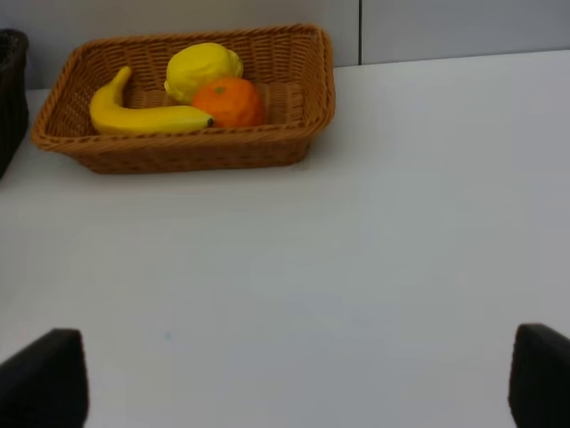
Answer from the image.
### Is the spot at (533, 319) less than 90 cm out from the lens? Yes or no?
yes

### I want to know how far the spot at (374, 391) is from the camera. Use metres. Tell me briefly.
From the lens, the spot at (374, 391) is about 0.388 m away.

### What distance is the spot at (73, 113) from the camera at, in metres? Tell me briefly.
The distance from the camera to the spot at (73, 113) is 0.582 m.

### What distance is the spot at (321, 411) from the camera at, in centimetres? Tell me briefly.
From the viewpoint of this photo, the spot at (321, 411) is 38.3 cm away.

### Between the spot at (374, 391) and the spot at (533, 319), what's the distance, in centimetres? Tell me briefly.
Measured point to point, the spot at (374, 391) and the spot at (533, 319) are 13.7 cm apart.

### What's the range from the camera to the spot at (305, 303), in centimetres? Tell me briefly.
The spot at (305, 303) appears at a camera distance of 44.5 cm.

